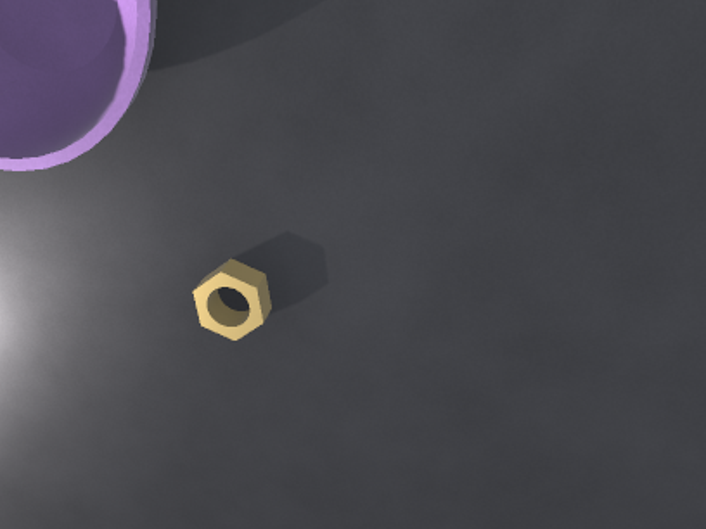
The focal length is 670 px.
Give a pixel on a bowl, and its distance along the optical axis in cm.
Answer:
[12,50], 17.5 cm

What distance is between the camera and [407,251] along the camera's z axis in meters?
0.187

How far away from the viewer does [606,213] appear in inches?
6.90

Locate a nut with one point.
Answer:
(224, 313)

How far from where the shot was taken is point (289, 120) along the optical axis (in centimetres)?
17.7

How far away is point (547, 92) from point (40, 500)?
0.227 metres

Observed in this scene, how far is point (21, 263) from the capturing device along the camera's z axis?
20.6 centimetres

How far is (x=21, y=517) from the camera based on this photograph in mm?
252

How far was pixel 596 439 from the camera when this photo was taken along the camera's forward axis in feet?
0.662

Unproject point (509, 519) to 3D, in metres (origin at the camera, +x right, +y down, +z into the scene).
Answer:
(0.051, 0.083, 0.218)

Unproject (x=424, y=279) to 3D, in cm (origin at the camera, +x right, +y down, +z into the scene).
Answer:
(2.0, 0.4, 18.9)

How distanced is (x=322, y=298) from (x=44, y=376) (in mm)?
104

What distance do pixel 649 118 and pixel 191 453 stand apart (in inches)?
6.80

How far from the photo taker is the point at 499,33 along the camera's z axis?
0.532 feet

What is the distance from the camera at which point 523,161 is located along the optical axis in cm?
17.3

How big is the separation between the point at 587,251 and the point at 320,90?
8.1 centimetres
